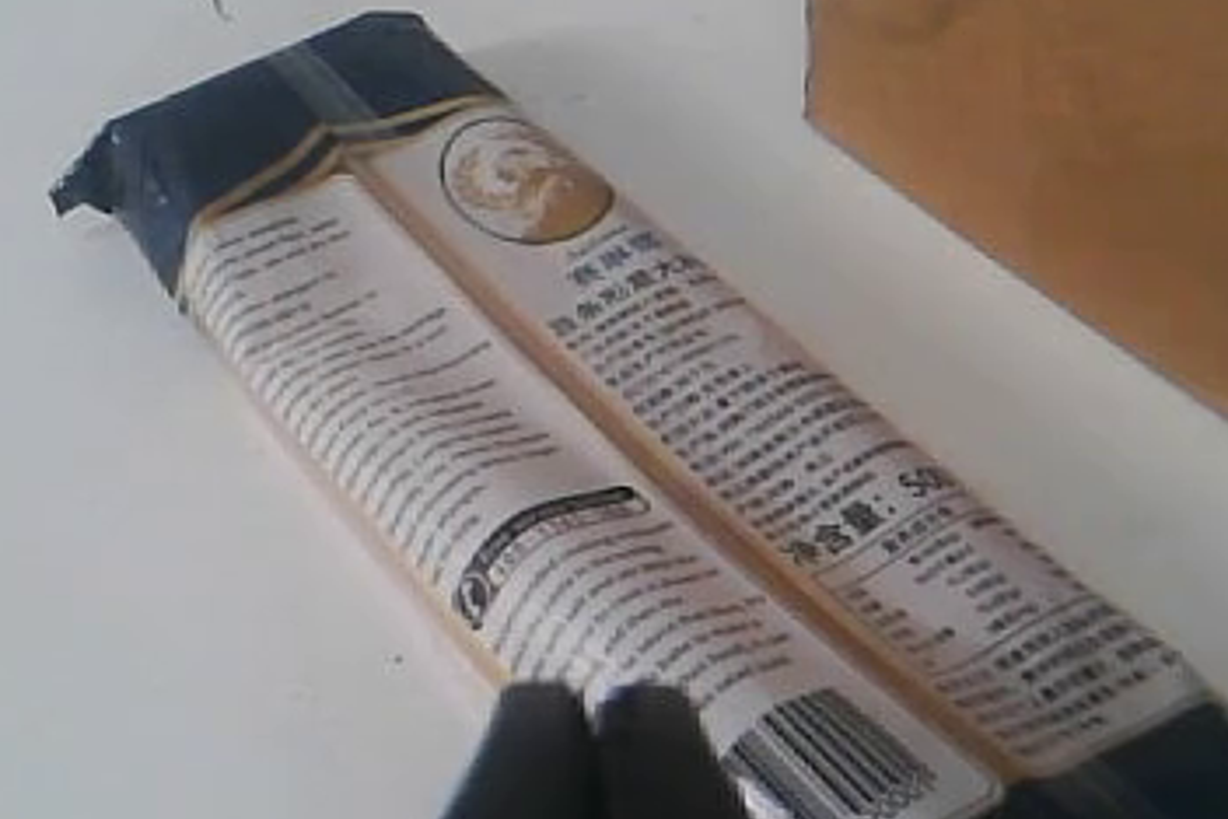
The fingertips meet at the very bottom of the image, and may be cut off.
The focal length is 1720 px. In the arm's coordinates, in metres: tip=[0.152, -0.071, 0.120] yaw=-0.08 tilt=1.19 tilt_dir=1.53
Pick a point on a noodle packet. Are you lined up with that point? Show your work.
Noodle packet: pixel (683, 467)
Where the gripper would land, going straight down: below the picture
Gap right in the picture ≈ 0.008 m
Gap up in the picture ≈ 0.128 m
Picture right, in the arm's axes = (cos(yaw), sin(yaw)) = (cos(-0.08), sin(-0.08)) = (0.997, -0.080)
Picture up, in the arm's axes = (-sin(yaw), cos(yaw)) = (0.080, 0.997)
Move = gap right * picture right + gap up * picture up = 0.008 * (0.997, -0.080) + 0.128 * (0.080, 0.997) = (0.018, 0.127) m
Goal = tip + move = (0.152, -0.071) + (0.018, 0.127) = (0.170, 0.056) m
Length of the move = sqrt(0.018^2 + 0.127^2) = 0.128 m
Lined up (within 0.02 m)? 0.128 >= 0.02, so no
